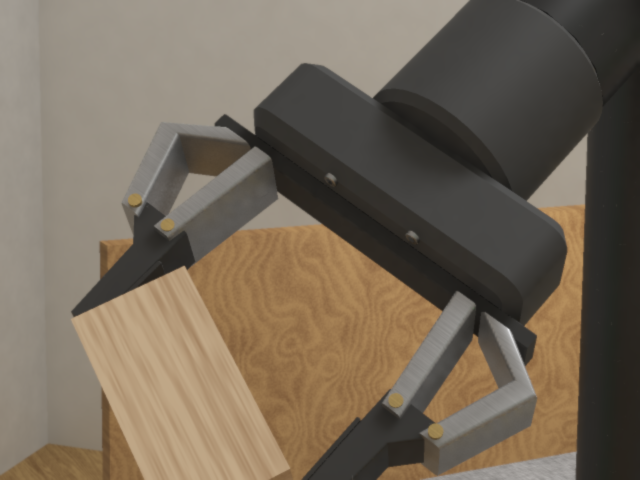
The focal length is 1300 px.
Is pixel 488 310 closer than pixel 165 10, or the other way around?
pixel 488 310

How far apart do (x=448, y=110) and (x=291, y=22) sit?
3022 millimetres

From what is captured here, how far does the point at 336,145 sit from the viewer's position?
1.387 feet

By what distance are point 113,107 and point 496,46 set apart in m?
3.239

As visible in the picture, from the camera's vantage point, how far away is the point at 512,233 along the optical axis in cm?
40.3

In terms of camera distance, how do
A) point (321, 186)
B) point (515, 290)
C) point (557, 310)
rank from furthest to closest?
point (557, 310) > point (321, 186) > point (515, 290)

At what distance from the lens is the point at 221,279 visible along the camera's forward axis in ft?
3.419

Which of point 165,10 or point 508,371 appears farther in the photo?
point 165,10

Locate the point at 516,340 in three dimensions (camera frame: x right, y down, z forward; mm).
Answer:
(60, 31, 399)

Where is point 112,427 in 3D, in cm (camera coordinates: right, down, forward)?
(-16.3, 14.8, 102.4)

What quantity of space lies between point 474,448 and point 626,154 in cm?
26.7

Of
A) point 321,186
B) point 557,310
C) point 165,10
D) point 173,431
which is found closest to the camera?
point 173,431

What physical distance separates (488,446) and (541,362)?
822mm

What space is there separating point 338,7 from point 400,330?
7.591 feet

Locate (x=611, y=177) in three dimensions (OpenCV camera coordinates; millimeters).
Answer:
(141, -30, 628)

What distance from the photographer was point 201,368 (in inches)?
14.96

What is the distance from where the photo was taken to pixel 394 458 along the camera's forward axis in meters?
0.394

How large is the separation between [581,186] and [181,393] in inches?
116.20

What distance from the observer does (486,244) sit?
0.402 meters

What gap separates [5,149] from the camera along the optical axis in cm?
349.5

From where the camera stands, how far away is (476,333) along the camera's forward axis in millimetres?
416

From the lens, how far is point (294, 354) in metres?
1.086
